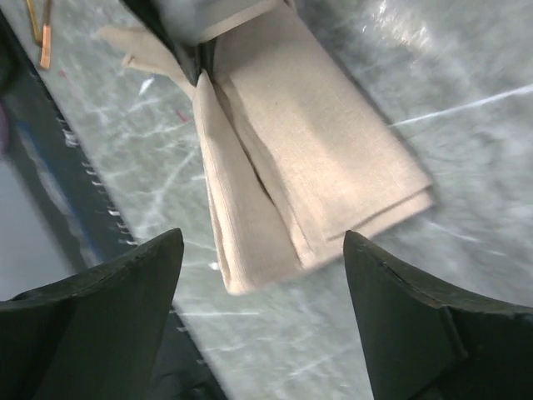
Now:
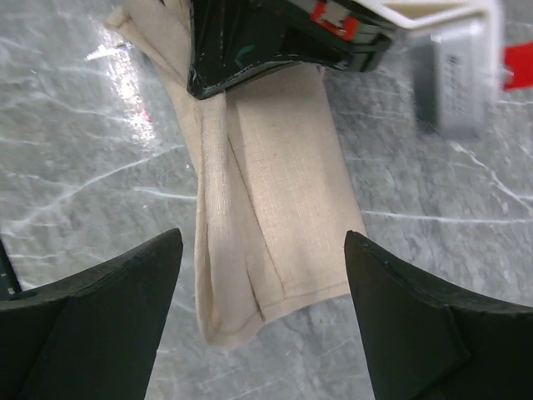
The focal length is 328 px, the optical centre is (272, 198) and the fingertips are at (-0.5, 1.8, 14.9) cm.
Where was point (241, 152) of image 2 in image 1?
[249, 115]
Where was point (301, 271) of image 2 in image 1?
[336, 209]
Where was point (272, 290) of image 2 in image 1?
[310, 235]
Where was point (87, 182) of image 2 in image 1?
[165, 185]
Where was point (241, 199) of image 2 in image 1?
[259, 161]
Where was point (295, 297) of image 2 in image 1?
[333, 237]
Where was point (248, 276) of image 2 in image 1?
[286, 228]
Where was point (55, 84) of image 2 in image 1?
[130, 123]
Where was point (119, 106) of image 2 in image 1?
[165, 119]
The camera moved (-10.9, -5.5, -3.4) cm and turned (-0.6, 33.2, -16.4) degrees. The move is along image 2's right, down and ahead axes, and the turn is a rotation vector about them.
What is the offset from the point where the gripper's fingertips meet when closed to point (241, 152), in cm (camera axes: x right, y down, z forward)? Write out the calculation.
Same point in image 1: (249, 115)
Lens distortion: small
Corrected for the turn = (249, 115) rotated by (0.6, -33.2, 16.4) degrees = (61, 57)
Disparity in x = 61 − 241 = -180 px
Pixels from centre = 61 − 272 = -211 px
Depth = (focal length × move right − pixels from centre × move ahead) / disparity = (328 × (-10.9) − (-211) × (-3.4)) / (-180) = (-3575.2 − 717.4) / (-180) = -4292.6 / (-180) = 23.8 cm
Right of the camera = (x − centre x) × depth / focal length = (241 − 272) × 23.8 / 328 = -2.2 cm
Down from the camera = (y − centre y) × depth / focal length = (152 − 198) × 23.8 / 328 = -3.3 cm
Offset = (right, down, depth) − fingertips = (-2.2, -3.3, 23.8) − (-0.5, 1.8, 14.9) = (-1.7, -5.1, 8.9) cm
Between the fingers? no
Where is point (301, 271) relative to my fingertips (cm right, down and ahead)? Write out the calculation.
Same point in image 1: (336, 209)
Lens distortion: small
Corrected for the turn = (336, 209) rotated by (0.6, -33.2, 16.4) degrees = (135, 196)
Disparity in x = 135 − 301 = -166 px
Pixels from centre = 135 − 272 = -137 px
Depth = (focal length × move right − pixels from centre × move ahead) / disparity = (328 × (-10.9) − (-137) × (-3.4)) / (-166) = (-3575.2 − 465.8) / (-166) = -4041 / (-166) = 24.3 cm
Right of the camera = (x − centre x) × depth / focal length = (301 − 272) × 24.3 / 328 = 2.1 cm
Down from the camera = (y − centre y) × depth / focal length = (271 − 198) × 24.3 / 328 = 5.4 cm
Offset = (right, down, depth) − fingertips = (2.1, 5.4, 24.3) − (-0.5, 1.8, 14.9) = (2.6, 3.6, 9.4) cm
Between the fingers? no
